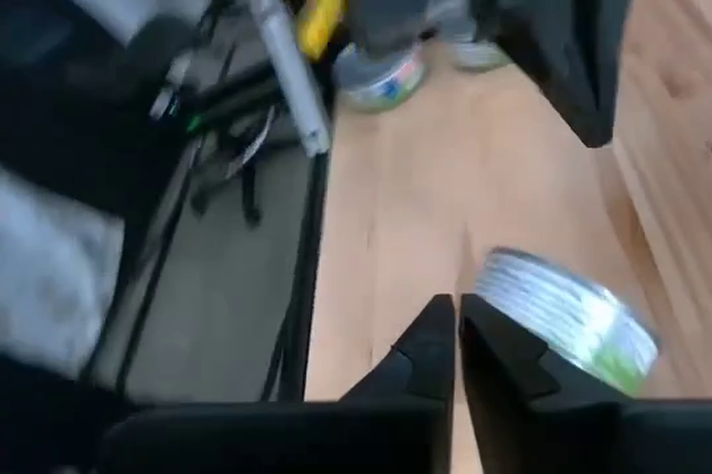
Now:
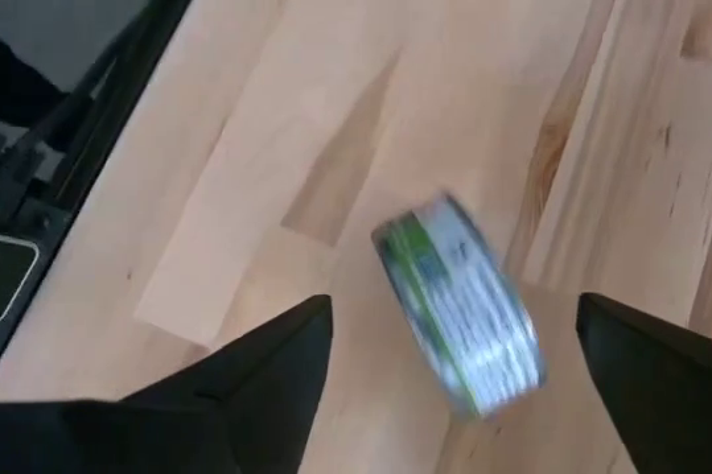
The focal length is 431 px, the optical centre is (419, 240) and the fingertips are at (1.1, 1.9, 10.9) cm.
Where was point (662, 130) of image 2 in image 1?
[706, 152]
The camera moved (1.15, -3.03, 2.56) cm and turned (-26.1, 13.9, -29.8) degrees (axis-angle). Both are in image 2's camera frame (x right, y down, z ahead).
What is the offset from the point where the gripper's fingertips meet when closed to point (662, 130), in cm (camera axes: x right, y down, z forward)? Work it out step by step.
Same point in image 1: (706, 152)
Lens distortion: small
Corrected for the turn = (706, 152) rotated by (26.1, -13.9, 29.8) degrees = (655, 91)
Parallax in y = 91 − 130 = -39 px
Pixels from centre = 91 − 240 = -149 px
Depth = (focal length × move down − pixels from centre × move ahead) ÷ parallax = (431 × (-3.03) − (-149) × 2.56) ÷ (-39) = (-1305.93 − (-381.44)) ÷ (-39) = -924.49 ÷ (-39) = 23.7 cm
Right of the camera = (x − centre x) × depth ÷ focal length = (662 − 419) × 23.7 ÷ 431 = 13.4 cm
Down from the camera = (y − centre y) × depth ÷ focal length = (130 − 240) × 23.7 ÷ 431 = -6.0 cm
Offset = (right, down, depth) − fingertips = (13.4, -6.0, 23.7) − (1.1, 1.9, 10.9) = (12.3, -7.9, 12.8) cm
Would the fingertips close on that exact spot? no
